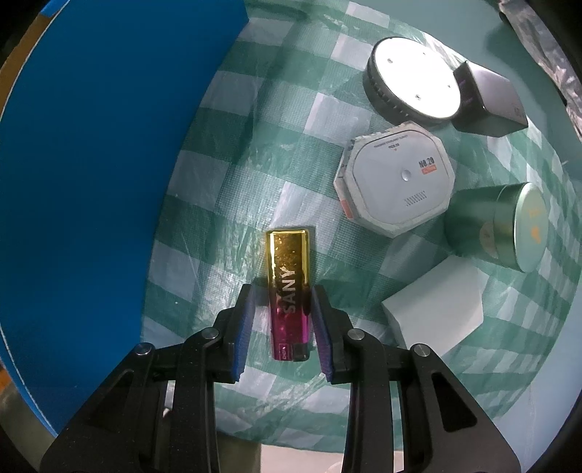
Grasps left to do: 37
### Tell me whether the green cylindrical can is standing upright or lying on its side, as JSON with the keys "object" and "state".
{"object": "green cylindrical can", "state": "lying on its side"}

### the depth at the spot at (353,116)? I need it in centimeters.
10.7

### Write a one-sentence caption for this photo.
A black gripper reaches around a shiny gold-and-pink object on a green checked cloth, with several small items nearby.

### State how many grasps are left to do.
There are 37 grasps left to do.

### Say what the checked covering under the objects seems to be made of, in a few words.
Woven fabric

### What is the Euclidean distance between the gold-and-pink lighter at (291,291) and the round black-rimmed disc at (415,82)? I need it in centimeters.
12.7

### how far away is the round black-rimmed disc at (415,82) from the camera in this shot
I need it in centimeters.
7.6

